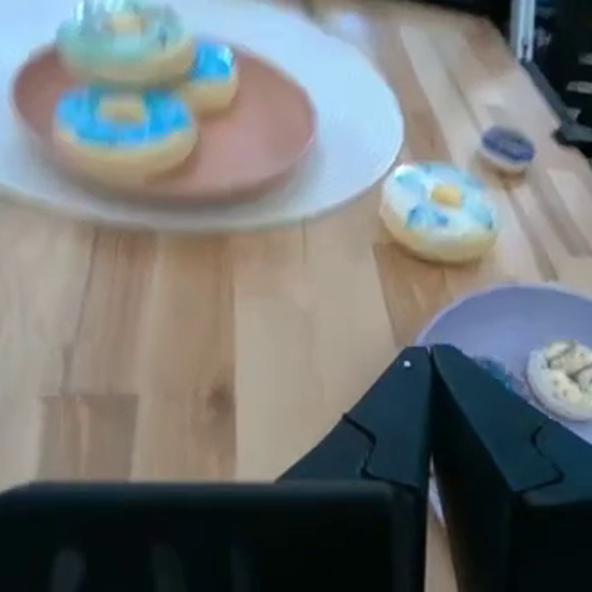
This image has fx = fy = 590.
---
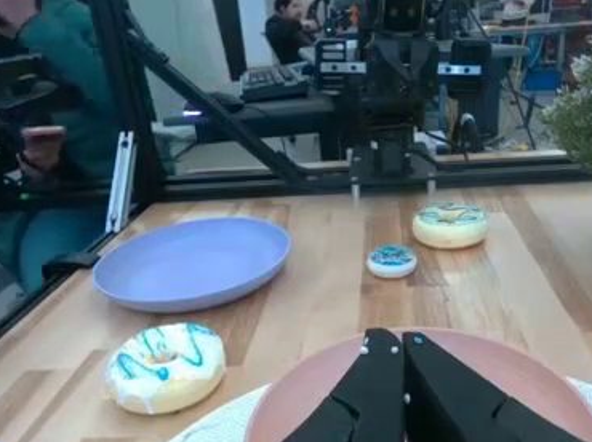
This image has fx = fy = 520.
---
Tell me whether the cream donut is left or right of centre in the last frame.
left
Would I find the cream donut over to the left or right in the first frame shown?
right
